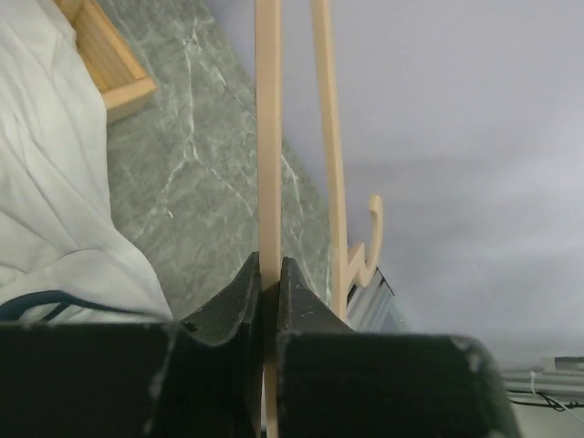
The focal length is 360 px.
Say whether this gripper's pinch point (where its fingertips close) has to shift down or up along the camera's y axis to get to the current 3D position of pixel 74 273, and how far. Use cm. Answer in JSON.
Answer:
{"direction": "down", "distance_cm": 2.4}

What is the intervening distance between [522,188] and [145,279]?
49.4 centimetres

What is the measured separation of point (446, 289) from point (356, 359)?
0.677m

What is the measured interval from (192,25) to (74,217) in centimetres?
35.5

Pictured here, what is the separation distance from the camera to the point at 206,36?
523 mm

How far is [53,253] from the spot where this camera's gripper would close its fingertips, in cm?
23.3

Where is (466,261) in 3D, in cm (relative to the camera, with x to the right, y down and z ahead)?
(29.3, 6.7, 59.2)

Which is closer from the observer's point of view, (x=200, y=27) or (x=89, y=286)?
(x=89, y=286)

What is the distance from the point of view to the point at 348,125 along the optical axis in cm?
56.2

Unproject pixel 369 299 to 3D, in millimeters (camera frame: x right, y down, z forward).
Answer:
(142, 142, 649)

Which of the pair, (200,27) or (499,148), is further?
(200,27)

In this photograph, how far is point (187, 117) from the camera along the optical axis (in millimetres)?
462

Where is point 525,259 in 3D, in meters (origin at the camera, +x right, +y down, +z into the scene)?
(0.360, 0.059, 0.543)

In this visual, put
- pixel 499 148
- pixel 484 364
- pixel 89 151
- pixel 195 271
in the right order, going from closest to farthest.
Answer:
pixel 484 364 < pixel 89 151 < pixel 195 271 < pixel 499 148

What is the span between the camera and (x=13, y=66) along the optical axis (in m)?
0.271

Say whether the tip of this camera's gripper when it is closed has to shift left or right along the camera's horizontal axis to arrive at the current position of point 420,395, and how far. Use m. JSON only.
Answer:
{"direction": "right", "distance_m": 0.017}

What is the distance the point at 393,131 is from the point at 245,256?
0.945ft

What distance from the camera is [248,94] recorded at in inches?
22.01

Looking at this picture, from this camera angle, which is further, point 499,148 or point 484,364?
point 499,148

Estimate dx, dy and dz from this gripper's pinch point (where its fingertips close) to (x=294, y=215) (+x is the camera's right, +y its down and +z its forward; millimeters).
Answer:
(11, -26, 414)

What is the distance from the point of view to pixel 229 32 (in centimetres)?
56.3

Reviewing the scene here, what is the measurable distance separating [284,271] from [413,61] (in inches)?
17.80

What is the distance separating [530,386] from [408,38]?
609 mm

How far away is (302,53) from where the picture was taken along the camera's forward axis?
535mm

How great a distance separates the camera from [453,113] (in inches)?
19.03

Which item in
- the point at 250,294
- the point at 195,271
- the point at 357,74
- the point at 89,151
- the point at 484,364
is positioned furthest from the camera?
the point at 357,74

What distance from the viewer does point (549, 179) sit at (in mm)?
470
